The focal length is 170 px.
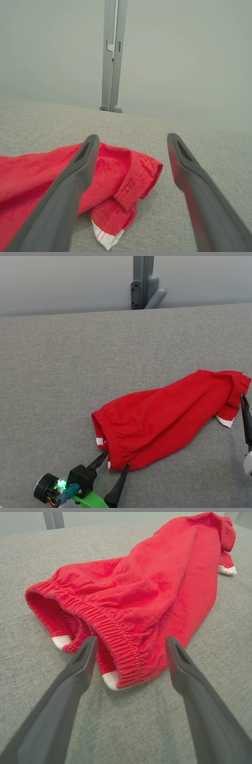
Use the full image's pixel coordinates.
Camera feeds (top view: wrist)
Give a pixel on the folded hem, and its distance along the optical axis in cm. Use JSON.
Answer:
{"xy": [129, 188], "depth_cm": 19.2}

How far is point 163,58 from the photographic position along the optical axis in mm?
662

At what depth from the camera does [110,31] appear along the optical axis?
62.9 cm

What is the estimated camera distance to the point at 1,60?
71.7cm

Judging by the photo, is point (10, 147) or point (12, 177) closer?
point (12, 177)

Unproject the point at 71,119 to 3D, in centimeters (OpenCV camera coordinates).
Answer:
(-12.0, -1.4, 37.9)

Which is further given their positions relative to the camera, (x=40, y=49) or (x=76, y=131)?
(x=40, y=49)

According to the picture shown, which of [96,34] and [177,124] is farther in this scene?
[96,34]

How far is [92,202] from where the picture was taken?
185mm

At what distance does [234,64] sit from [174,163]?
0.721 m

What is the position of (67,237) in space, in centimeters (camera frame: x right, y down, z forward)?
(-2.2, 4.2, 6.4)

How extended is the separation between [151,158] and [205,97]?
24.17 inches

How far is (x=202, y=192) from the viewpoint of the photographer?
0.220 feet

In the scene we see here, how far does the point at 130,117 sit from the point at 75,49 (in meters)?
0.417

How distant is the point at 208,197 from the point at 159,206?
174 mm

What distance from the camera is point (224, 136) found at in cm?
40.9

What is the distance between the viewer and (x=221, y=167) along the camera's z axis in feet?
0.988

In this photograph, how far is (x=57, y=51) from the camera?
26.70 inches
